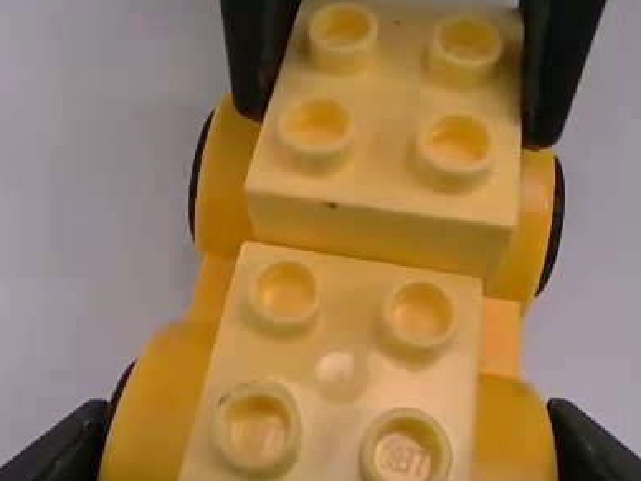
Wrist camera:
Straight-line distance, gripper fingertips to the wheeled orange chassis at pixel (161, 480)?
It measures 0.027 meters.
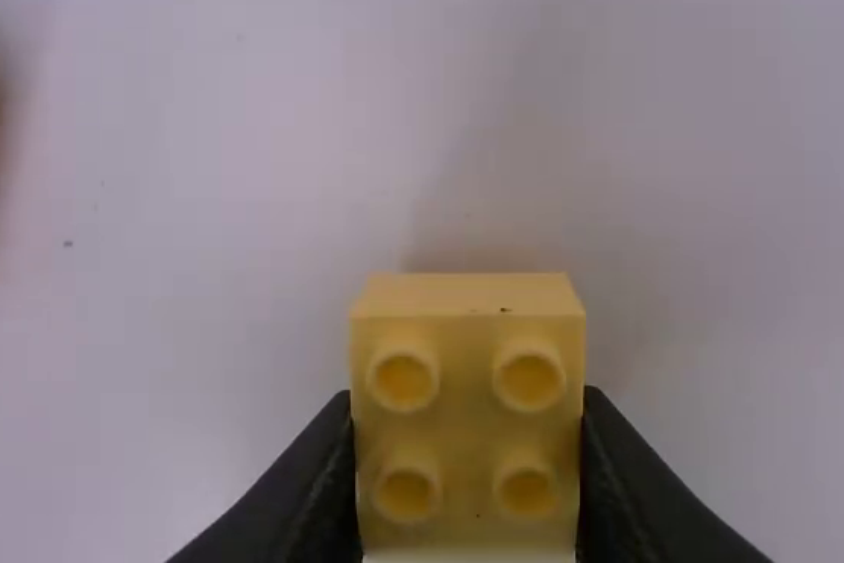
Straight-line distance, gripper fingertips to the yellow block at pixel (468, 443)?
It measures 0.014 meters.
